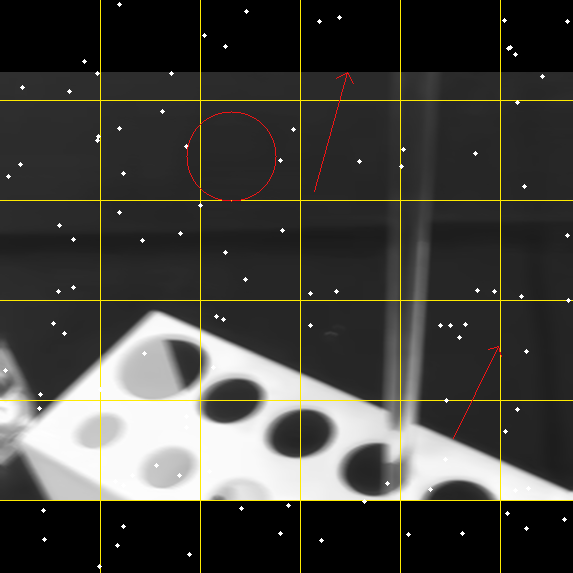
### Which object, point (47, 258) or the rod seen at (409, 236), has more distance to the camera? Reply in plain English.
Point (47, 258) is further away.

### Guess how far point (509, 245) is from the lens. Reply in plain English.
Point (509, 245) sits about 0.49 m away.

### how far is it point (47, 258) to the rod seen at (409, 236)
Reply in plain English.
Just about 0.35 m.

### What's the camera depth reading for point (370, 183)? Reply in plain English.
I'd estimate 0.54 m.

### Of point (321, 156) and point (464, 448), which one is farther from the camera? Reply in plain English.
Point (321, 156).

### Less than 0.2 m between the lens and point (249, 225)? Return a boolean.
False

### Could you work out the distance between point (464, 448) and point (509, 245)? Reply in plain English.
I'd say 0.22 m.

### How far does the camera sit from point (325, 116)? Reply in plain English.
The depth is 0.60 m.

